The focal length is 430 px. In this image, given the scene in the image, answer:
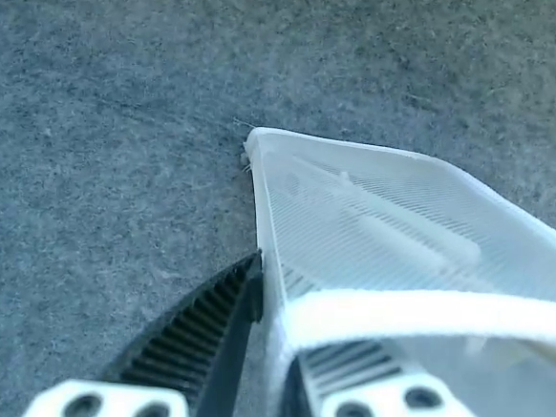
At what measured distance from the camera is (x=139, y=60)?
0.29 metres

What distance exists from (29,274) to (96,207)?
0.06 m

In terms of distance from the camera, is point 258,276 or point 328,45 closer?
point 258,276

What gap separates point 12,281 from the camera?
0.26 metres

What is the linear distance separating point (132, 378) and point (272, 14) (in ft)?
0.90

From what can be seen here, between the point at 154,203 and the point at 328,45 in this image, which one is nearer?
the point at 154,203

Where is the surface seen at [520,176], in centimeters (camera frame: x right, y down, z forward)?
(16.1, -2.2, 28.8)

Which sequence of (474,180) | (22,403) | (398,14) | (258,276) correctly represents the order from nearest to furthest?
(258,276) → (22,403) → (474,180) → (398,14)

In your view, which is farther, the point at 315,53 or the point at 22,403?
the point at 315,53

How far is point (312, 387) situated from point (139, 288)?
0.20 m

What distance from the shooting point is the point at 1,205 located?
0.27 meters

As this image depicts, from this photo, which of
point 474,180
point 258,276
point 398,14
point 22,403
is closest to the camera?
point 258,276

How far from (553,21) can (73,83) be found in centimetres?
34.0

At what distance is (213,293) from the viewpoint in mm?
115

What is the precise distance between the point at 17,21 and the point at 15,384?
232 mm

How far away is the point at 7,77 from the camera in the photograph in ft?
0.92

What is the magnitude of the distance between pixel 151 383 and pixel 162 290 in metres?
0.19

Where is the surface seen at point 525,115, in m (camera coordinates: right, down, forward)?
(0.170, -0.064, 0.296)

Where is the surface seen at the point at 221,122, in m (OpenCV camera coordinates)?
(-0.037, -0.057, 0.284)

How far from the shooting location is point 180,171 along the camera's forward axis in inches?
10.88

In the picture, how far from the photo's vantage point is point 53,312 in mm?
256

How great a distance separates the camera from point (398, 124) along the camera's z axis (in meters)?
0.29

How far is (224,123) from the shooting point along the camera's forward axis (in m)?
0.28
